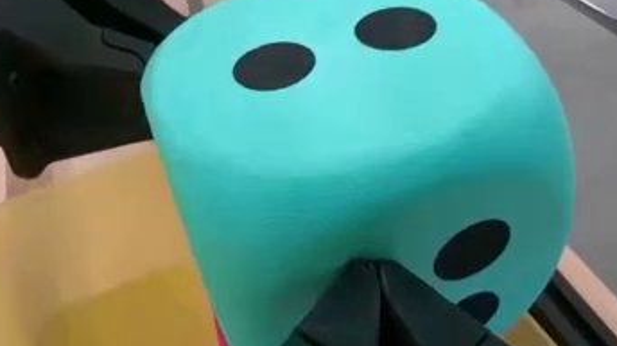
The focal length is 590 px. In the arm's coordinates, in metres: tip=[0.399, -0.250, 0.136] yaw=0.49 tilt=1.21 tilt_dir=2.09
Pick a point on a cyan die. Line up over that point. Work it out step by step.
Cyan die: at (356, 112)
Where the gripper would land: (377, 281)
Error right in the image: about -0.002 m
Error up in the image: about 0.020 m
Image right, in the arm's axes = (cos(yaw), sin(yaw)) = (cos(0.49), sin(0.49)) = (0.882, 0.471)
Image up, in the arm's axes = (-sin(yaw), cos(yaw)) = (-0.471, 0.882)
Move = error right * image right + error up * image up = -0.002 * (0.882, 0.471) + 0.020 * (-0.471, 0.882) = (-0.011, 0.017) m
Target = tip + move = (0.399, -0.250) + (-0.011, 0.017) = (0.388, -0.233) m
Distance to move = sqrt((-0.011)^2 + 0.017^2) = 0.02025 m
Lined up before moving (within 0.02 m)? 0.02025 >= 0.02, so no
